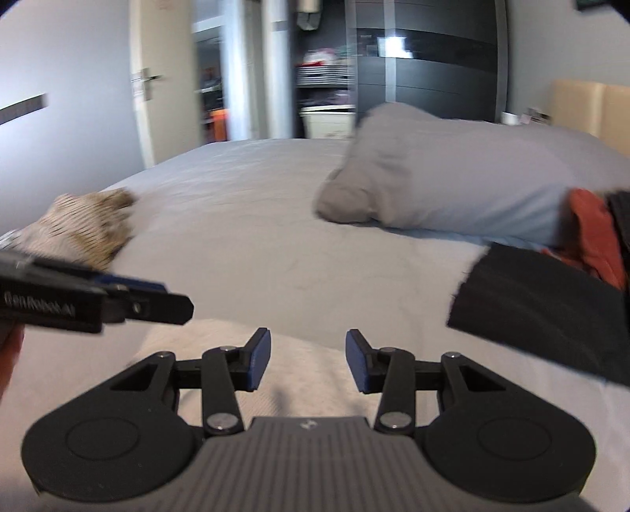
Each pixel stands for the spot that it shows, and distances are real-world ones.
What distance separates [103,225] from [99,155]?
1.553m

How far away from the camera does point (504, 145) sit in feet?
1.648

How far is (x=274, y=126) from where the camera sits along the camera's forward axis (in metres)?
2.331

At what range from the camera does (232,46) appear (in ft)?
9.345

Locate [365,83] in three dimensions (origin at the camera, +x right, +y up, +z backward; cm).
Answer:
(45.0, 145.6, -201.1)

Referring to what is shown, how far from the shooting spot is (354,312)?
35.7 cm

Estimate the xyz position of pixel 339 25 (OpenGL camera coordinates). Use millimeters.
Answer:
(270, 2169, -2006)

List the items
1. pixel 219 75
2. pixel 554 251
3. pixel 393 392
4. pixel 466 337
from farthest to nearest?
1. pixel 219 75
2. pixel 554 251
3. pixel 466 337
4. pixel 393 392

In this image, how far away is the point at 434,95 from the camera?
73.48 inches

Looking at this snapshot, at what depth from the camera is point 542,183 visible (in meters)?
0.422

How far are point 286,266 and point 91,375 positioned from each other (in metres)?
0.317

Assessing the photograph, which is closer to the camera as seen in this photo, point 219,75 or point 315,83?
point 315,83

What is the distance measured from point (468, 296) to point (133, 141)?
2276 mm

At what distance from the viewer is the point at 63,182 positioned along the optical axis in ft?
4.192

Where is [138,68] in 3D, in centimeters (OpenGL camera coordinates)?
(-124.3, 142.9, -151.3)

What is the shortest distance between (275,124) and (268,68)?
516 mm

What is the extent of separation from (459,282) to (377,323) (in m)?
0.170

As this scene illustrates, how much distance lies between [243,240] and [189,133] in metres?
2.327

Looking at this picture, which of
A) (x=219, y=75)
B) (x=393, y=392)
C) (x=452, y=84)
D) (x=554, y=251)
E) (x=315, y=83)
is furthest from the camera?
(x=219, y=75)

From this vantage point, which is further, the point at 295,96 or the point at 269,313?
the point at 295,96

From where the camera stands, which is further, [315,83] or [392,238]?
[315,83]

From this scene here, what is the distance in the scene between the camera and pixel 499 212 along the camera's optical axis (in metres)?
0.463

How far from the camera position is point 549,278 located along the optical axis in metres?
0.349
